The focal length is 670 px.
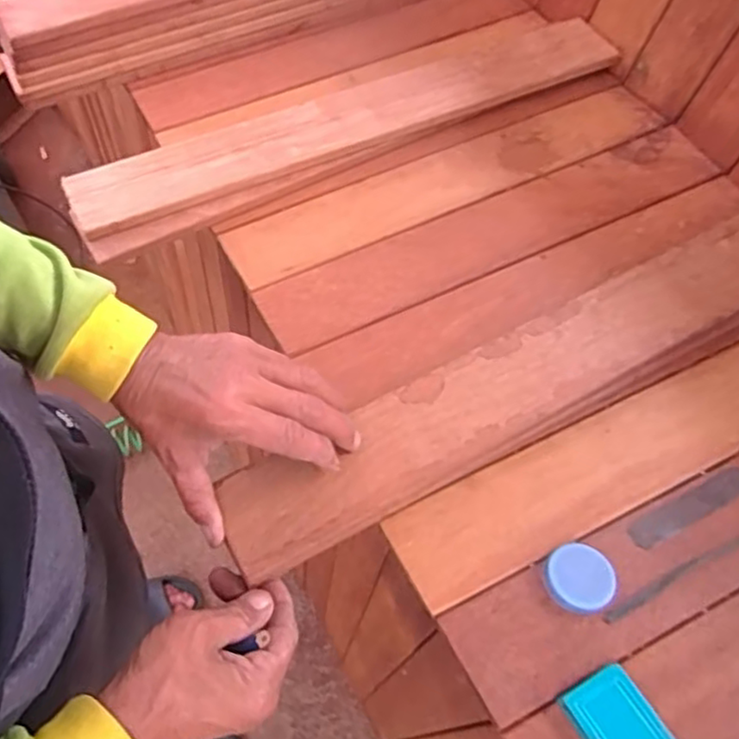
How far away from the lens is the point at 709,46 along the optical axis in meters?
0.600

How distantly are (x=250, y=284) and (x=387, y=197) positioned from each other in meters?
0.146

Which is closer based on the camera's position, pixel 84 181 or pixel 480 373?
pixel 480 373

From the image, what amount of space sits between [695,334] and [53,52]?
0.573 metres

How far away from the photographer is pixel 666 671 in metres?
0.403

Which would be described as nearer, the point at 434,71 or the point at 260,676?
the point at 260,676

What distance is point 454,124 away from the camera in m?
0.616

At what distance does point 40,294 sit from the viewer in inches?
13.87

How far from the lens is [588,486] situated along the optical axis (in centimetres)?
45.8

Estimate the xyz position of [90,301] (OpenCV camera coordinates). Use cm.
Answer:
(-15.9, -3.9, 36.6)

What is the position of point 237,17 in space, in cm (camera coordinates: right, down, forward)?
(-12.9, -33.9, 64.3)

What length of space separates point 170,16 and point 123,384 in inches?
16.20

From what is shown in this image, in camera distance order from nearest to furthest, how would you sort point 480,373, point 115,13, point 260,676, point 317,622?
point 260,676 → point 480,373 → point 115,13 → point 317,622

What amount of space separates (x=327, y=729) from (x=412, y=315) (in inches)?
34.46

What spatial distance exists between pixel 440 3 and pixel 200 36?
0.262 meters

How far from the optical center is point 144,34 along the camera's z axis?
0.606 metres

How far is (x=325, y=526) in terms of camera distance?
399 mm

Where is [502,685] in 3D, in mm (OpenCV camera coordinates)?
(73, 178, 388)

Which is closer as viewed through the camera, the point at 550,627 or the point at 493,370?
the point at 550,627

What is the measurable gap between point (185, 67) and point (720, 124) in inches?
18.85

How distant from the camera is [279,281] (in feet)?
1.713

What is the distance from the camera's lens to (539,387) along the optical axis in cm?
46.6

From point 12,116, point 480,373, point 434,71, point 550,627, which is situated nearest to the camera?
point 550,627
